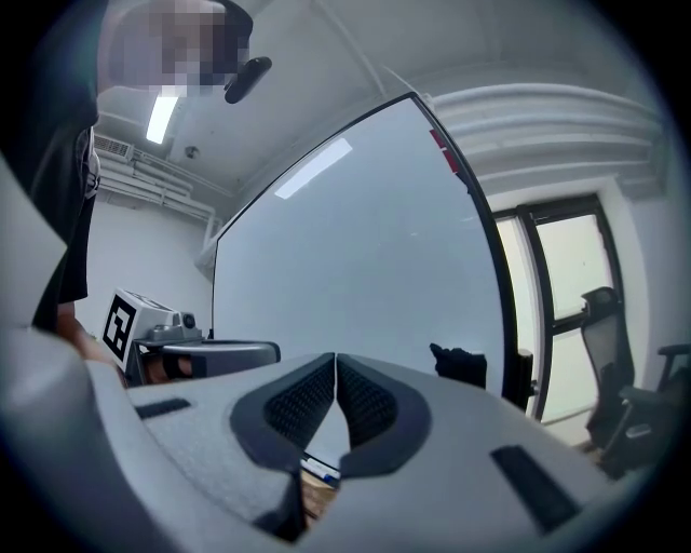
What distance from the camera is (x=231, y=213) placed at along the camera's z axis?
2.47 metres

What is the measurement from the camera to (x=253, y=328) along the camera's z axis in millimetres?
530

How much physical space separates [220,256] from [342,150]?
0.92 m

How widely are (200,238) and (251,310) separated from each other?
269.6cm

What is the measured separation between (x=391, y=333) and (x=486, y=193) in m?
1.27

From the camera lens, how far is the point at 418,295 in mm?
250

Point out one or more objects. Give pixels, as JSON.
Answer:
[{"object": "small black eraser", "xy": [460, 365]}]

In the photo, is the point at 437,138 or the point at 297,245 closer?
the point at 437,138

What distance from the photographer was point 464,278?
0.21 meters

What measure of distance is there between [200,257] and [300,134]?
2221 millimetres

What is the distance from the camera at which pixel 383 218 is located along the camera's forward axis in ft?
0.99

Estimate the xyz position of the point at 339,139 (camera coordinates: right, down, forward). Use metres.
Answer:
(-0.010, -0.400, 0.406)

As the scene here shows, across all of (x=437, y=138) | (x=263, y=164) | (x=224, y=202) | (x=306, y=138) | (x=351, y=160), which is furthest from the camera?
(x=224, y=202)

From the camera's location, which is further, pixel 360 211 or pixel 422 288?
pixel 360 211

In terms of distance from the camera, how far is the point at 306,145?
172.9 centimetres

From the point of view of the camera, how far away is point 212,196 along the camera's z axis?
7.013 ft

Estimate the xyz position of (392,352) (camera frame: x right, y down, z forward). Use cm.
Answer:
(8.5, 13.6, 25.9)

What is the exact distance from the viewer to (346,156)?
14.98 inches
